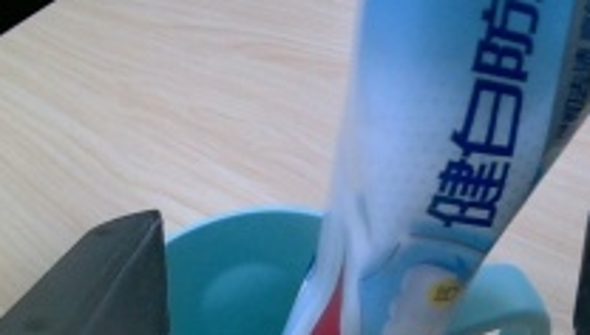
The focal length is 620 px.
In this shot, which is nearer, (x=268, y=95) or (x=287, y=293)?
(x=287, y=293)

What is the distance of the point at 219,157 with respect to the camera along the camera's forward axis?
351 millimetres

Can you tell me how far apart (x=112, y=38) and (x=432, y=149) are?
1.470 feet

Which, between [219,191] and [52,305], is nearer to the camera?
[52,305]

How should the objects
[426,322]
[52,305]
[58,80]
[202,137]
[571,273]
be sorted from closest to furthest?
[52,305], [426,322], [571,273], [202,137], [58,80]

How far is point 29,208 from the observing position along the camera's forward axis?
36.3 cm

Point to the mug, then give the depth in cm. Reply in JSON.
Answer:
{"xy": [262, 296], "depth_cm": 18.5}

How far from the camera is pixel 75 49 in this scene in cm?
49.3

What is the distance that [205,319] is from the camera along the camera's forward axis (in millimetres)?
184

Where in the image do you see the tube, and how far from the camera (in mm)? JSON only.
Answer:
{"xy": [472, 154], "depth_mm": 82}

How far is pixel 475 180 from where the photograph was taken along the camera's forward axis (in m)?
0.08

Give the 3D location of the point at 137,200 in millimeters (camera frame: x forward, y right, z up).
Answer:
(343, -86, -18)

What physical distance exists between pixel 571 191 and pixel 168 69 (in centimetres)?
27.7

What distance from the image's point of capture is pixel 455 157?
0.08 metres

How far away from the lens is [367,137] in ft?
0.29

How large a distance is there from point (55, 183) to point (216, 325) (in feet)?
0.74

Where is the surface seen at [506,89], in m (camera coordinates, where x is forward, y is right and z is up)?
(0.079, 0.027, 0.010)

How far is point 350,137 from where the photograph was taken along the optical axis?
0.09 m

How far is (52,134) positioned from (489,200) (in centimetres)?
37.8
